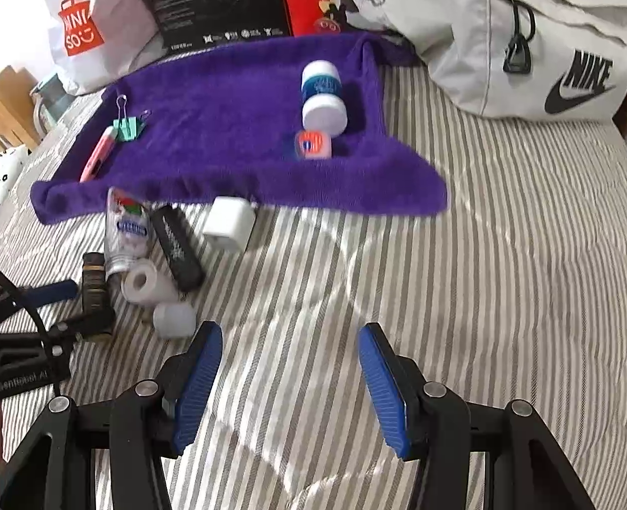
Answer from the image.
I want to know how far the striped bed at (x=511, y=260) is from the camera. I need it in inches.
Looks like 7 inches.
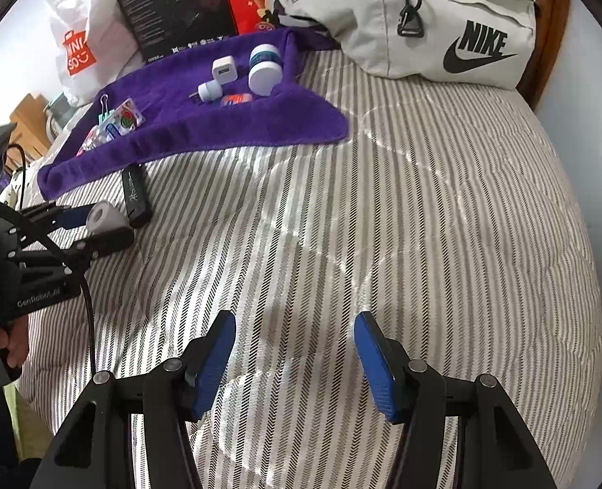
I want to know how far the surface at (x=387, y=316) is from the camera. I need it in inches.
Looks like 5 inches.
